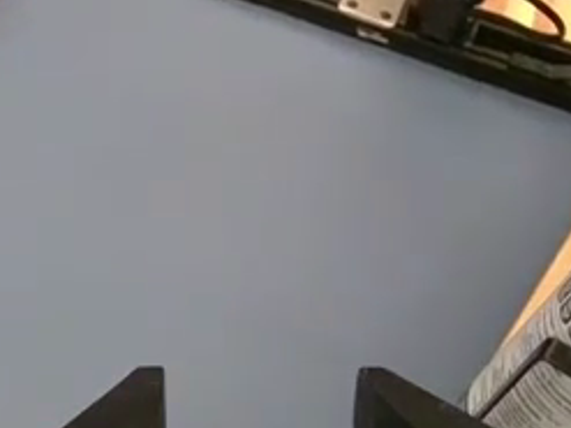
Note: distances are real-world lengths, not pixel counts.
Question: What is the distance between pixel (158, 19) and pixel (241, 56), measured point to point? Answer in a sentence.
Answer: A string stretched from pixel (158, 19) to pixel (241, 56) would measure 8.1 cm.

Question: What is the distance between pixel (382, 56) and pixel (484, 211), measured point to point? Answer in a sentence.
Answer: A string stretched from pixel (382, 56) to pixel (484, 211) would measure 18.7 cm.

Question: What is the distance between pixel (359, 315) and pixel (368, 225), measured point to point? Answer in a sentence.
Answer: A string stretched from pixel (359, 315) to pixel (368, 225) would measure 8.1 cm.

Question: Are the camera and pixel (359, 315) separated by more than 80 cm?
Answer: No

